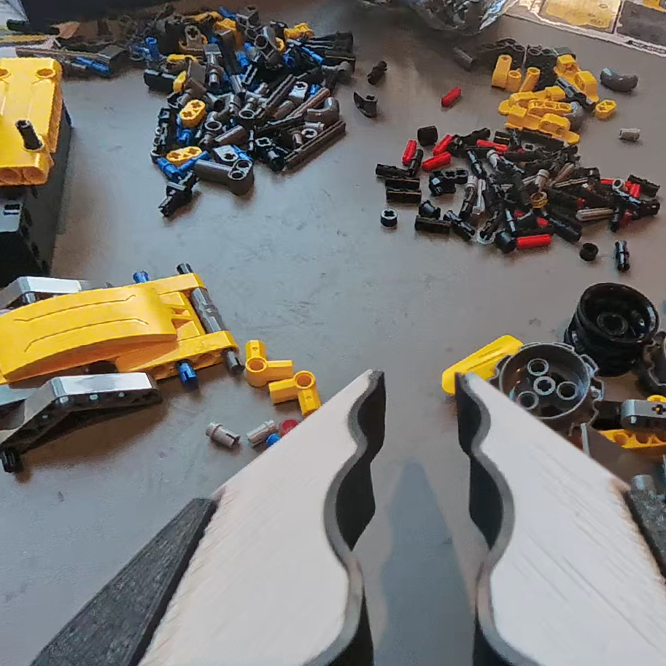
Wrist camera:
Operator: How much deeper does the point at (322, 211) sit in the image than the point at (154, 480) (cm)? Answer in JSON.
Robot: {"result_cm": 8.9}
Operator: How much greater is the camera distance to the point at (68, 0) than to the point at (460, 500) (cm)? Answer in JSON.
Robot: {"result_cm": 19.0}
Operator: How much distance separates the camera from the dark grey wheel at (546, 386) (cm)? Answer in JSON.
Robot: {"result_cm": 19.5}
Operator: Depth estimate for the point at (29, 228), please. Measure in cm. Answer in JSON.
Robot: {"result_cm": 23.9}
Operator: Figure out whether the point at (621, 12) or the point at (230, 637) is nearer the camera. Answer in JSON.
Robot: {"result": "point at (230, 637)"}
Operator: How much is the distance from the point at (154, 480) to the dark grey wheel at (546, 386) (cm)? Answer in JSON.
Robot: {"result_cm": 13.3}
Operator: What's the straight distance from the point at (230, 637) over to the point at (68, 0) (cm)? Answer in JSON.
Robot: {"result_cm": 38.2}
